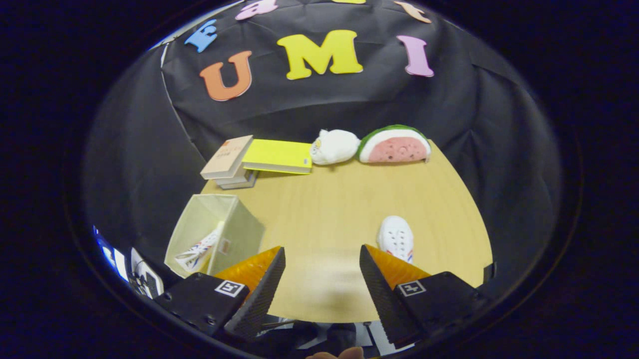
The depth of pixel [229, 131] is 30in.
The distance from pixel [383, 226] to pixel [373, 222] is 2in.
Along the optical axis, pixel [243, 124] is offset behind pixel [373, 222] by 13in.
A string stretched from pixel [249, 75] to pixel [229, 131] would measure 15in.
